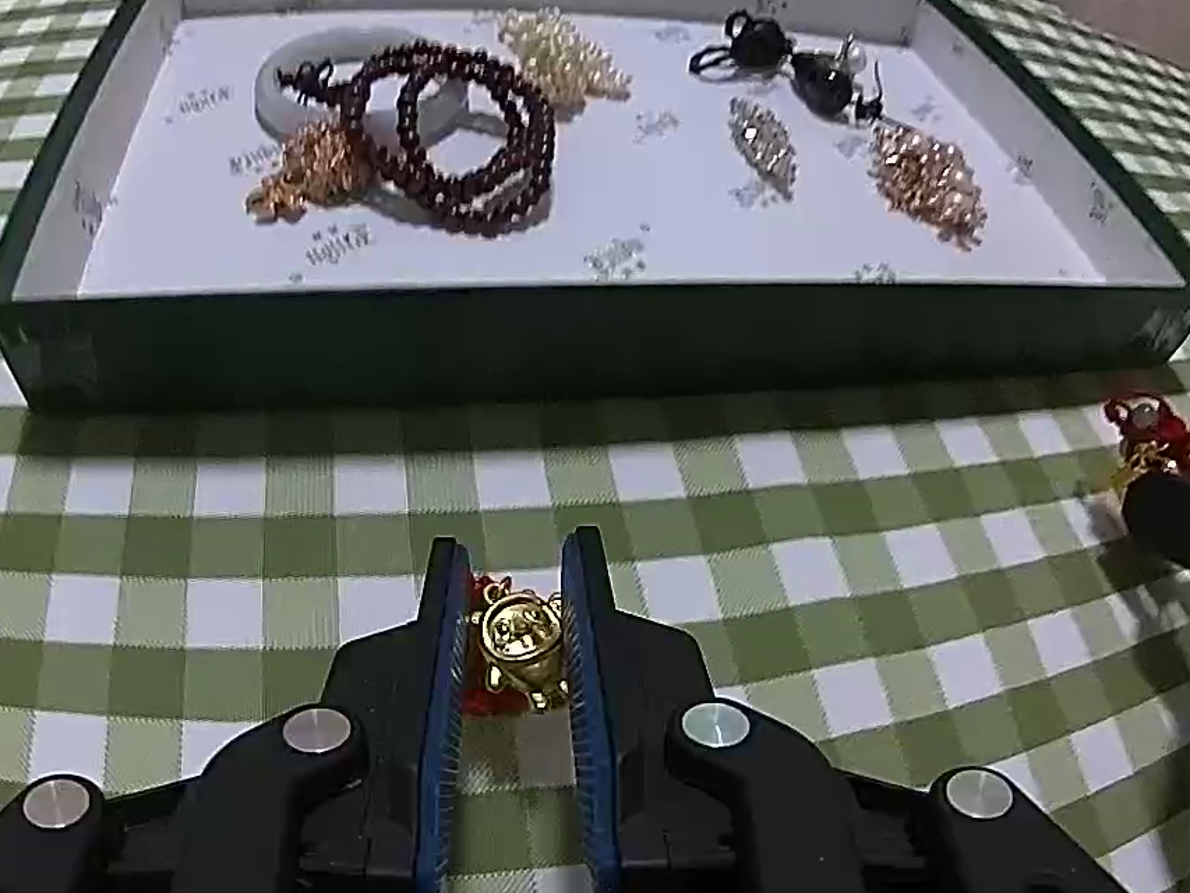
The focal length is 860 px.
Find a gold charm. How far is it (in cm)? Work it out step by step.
Location: (324, 169)
Endpoints: (246, 204), (352, 151)
Size in pixels = √((352 − 246)² + (204 − 151)²) = 119 px
True size ≈ 3.2 cm
Depth = focal length × true size / size in pixels = 860 × 3.2 / 119 = 23.1 cm
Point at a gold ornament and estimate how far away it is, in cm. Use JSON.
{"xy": [557, 56], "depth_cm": 26.9}
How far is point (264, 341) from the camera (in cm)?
16.1
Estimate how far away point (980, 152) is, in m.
0.293
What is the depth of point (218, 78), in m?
0.269
